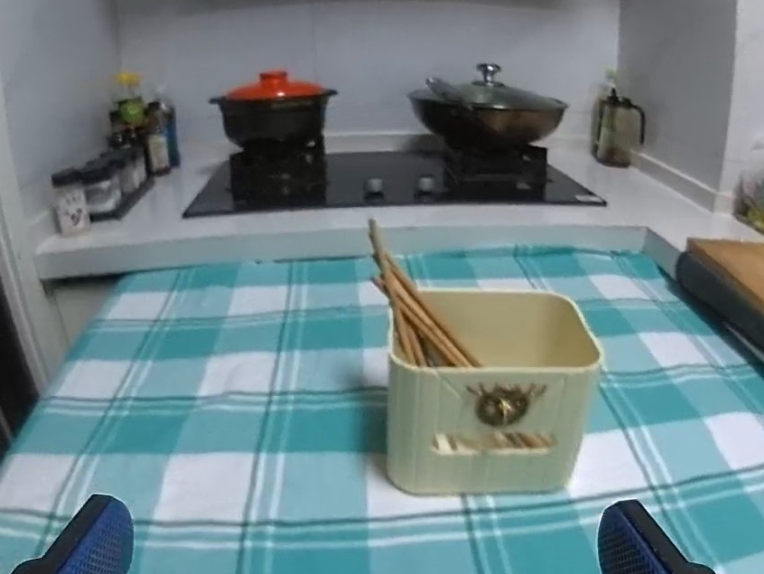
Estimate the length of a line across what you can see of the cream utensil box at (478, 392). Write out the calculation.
Physical size ≈ 15.0 cm
Edges: (388, 390), (591, 395)
Size in the image = sqrt((591 - 388)^2 + (395 - 390)^2) = 203 px
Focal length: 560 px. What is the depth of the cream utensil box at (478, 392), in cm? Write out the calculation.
Depth = focal length * physical size / size in the image = 560 * 15.0 / 203 = 41.4 cm
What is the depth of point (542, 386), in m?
0.38
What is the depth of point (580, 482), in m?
0.44
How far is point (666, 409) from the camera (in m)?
0.51
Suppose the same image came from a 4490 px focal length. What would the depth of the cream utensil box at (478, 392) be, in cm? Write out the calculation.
Depth = focal length * physical size / size in the image = 4490 * 15.0 / 203 = 331.8 cm
